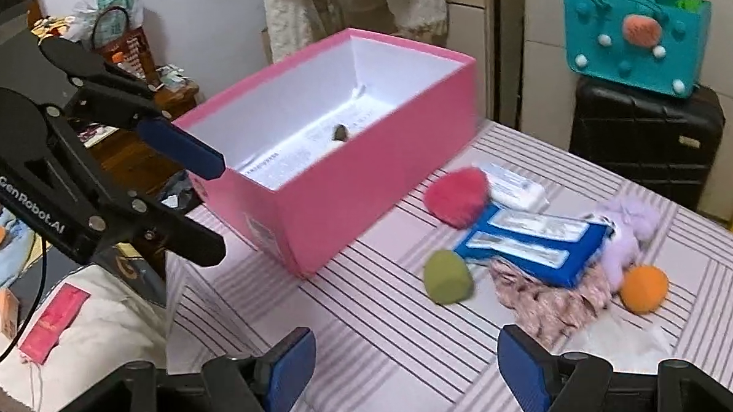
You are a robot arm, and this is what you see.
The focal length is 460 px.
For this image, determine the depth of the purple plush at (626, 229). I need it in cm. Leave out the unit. 36.9
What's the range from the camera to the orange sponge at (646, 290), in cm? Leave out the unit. 33.2
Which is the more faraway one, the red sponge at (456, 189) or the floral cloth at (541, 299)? red sponge
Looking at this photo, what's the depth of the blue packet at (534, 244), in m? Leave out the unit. 0.368
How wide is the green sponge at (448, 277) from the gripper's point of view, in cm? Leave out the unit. 3.9
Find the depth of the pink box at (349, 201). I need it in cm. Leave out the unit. 40.6
